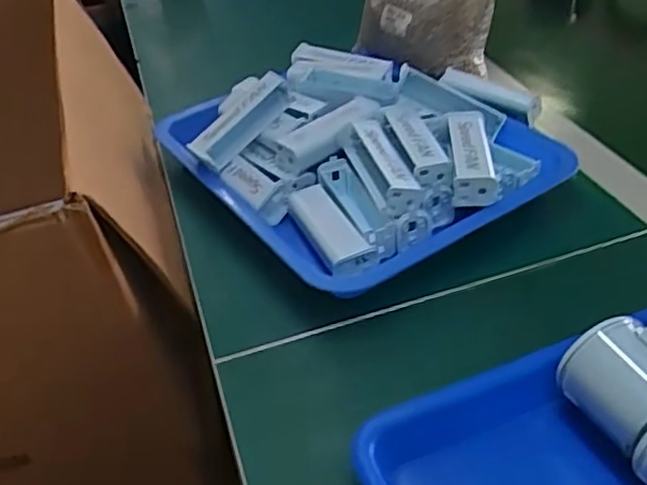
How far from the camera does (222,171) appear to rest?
23.54 inches

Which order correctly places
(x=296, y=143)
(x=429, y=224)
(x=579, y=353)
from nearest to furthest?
(x=579, y=353) → (x=429, y=224) → (x=296, y=143)

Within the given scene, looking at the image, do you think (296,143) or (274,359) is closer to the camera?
(274,359)

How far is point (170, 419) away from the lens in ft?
2.189

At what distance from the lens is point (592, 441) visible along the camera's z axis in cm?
38.0

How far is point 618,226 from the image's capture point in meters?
0.529

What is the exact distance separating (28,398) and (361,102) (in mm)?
382

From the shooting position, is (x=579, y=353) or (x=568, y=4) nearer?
(x=579, y=353)

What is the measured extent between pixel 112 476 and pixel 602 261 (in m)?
0.507

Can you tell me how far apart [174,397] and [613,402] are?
0.426 m

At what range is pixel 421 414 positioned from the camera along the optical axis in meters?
0.391

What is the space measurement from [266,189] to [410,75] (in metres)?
0.168

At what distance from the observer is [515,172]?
0.546 metres

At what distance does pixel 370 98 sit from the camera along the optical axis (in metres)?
0.629

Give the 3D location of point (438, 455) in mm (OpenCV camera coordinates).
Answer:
(65, 121, 387)

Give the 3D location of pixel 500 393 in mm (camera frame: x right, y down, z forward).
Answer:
(103, 88, 395)

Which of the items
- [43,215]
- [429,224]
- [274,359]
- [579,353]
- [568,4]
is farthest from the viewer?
[568,4]

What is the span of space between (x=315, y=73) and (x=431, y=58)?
13.8 cm

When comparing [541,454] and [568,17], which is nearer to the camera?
[541,454]

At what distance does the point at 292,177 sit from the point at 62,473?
377mm

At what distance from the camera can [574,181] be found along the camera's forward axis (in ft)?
1.794

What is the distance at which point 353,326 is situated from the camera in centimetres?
47.8

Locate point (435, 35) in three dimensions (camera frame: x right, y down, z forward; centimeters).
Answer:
(11.6, -21.5, 70.9)
